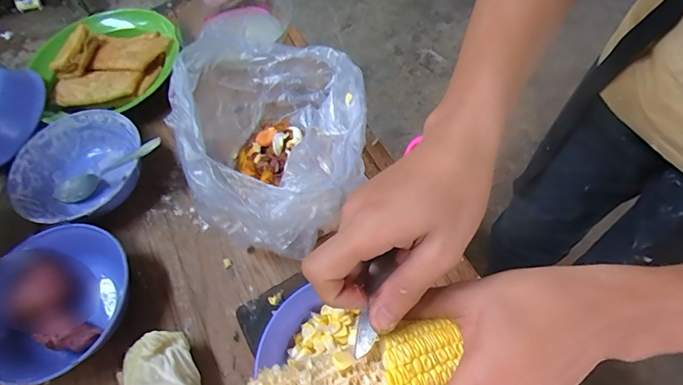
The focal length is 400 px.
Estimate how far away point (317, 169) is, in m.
0.356
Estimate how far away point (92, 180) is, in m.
0.458
